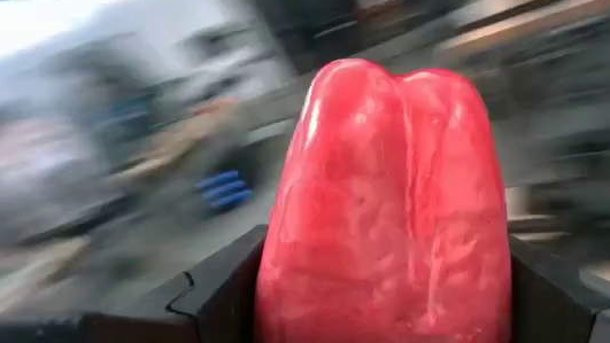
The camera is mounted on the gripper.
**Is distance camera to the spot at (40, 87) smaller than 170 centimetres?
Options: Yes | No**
No

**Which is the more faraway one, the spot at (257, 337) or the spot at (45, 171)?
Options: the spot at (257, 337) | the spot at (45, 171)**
the spot at (45, 171)

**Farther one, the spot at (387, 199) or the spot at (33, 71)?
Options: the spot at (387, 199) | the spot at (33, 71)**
the spot at (33, 71)

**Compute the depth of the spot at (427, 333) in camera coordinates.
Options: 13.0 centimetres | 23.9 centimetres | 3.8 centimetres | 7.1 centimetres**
7.1 centimetres

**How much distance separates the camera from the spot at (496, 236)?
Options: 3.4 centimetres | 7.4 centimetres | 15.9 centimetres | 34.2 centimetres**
7.4 centimetres

